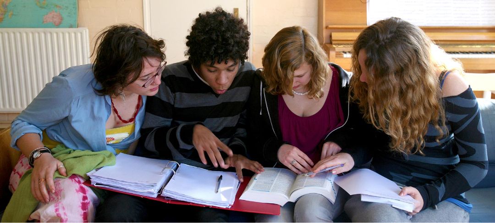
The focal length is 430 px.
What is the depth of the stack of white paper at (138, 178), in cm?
145.0
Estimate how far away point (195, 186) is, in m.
1.460
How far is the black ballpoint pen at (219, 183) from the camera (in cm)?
150.6
